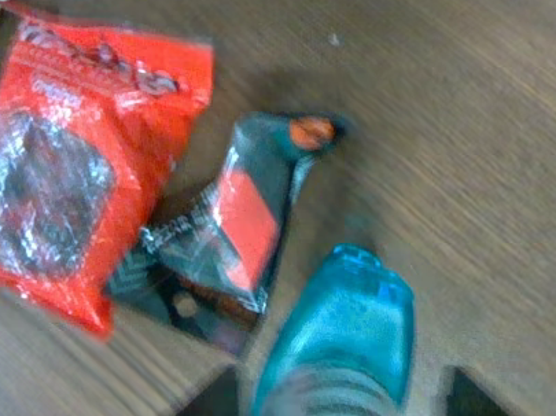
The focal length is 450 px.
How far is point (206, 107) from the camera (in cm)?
25.0
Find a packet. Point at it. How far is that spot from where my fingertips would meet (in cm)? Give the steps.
Where the fingertips would meet: pixel (339, 388), depth ~ 9.5 cm
Packet: pixel (102, 96), depth ~ 21.2 cm
Ahead = object depth - fingertip depth = 21.2 - 9.5 = 11.7 cm
Right of the fingertips ~ -11.4 cm
Down from the fingertips ~ -9.6 cm
Distance = sqrt(ahead**2 + right**2 + down**2) = sqrt(11.7**2 + (-11.4)**2 + (-9.6)**2) = 18.9 cm
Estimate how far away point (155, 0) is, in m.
0.252
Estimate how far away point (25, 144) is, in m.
0.219
